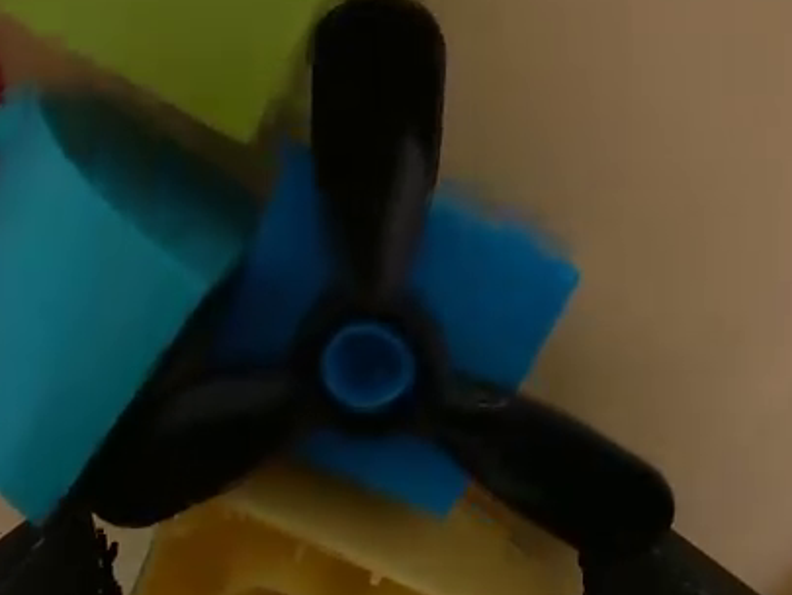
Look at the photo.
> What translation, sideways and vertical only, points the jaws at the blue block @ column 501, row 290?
Right: 16 mm / up: 37 mm.
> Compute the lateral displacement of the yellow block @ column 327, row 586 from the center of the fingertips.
Left: 1 mm.
